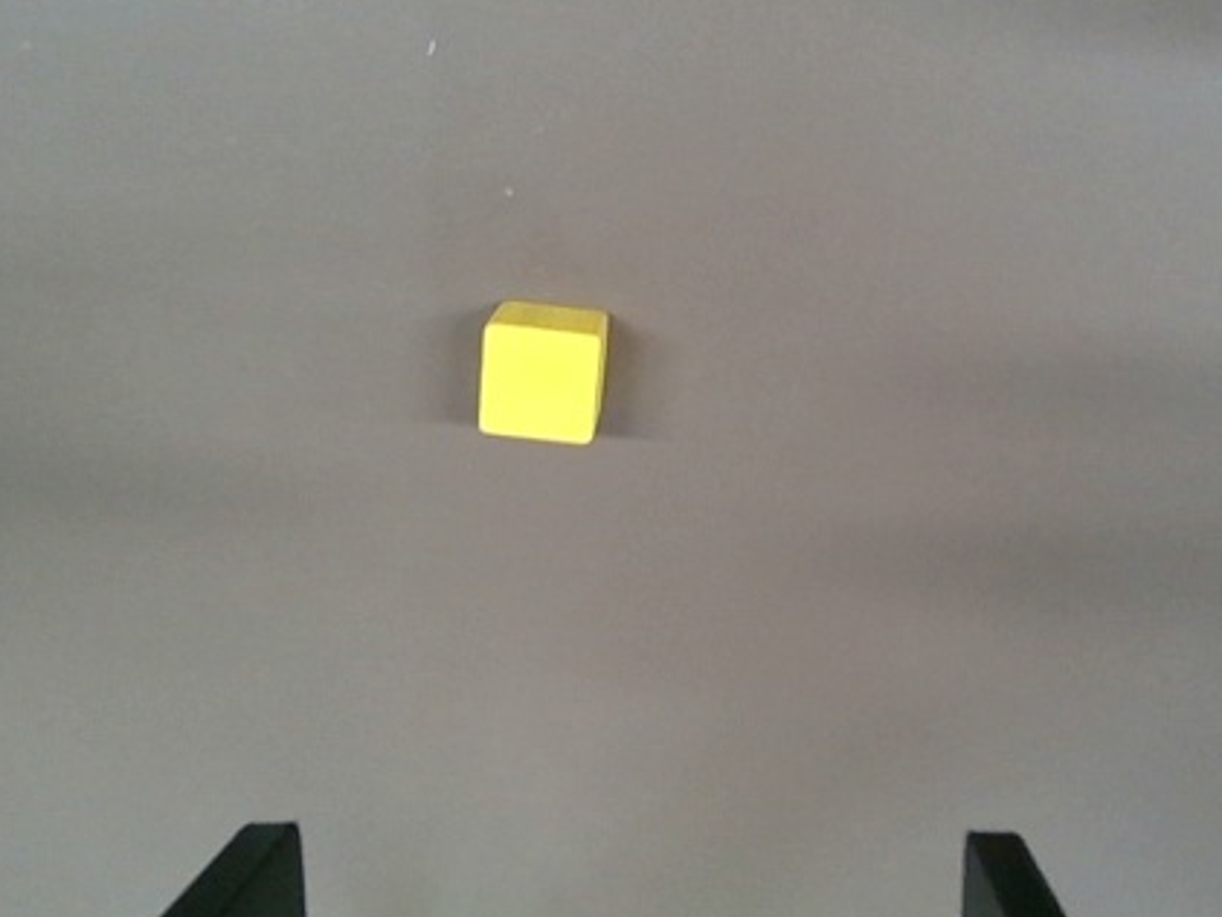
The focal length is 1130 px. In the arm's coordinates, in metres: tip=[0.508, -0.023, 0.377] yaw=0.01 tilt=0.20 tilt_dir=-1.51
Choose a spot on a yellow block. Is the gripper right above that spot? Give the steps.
Yellow block: at (547, 352)
Spot straight below the gripper: (677, 326)
Offset right in the image ~ -0.054 m
Offset up in the image ~ 0.001 m
Image right, in the arm's axes = (cos(yaw), sin(yaw)) = (cos(0.01), sin(0.01)) = (1.000, 0.010)
Image up, in the arm's axes = (-sin(yaw), cos(yaw)) = (-0.010, 1.000)
Move = offset right * image right + offset up * image up = -0.054 * (1.000, 0.010) + 0.001 * (-0.010, 1.000) = (-0.054, 0.000) m
Goal = tip + move = (0.508, -0.023) + (-0.054, 0.000) = (0.454, -0.023) m
Distance to move = sqrt((-0.054)**2 + 0.000**2) = 0.054 m
Lined up (within 0.02 m)? 0.054 >= 0.02, so no
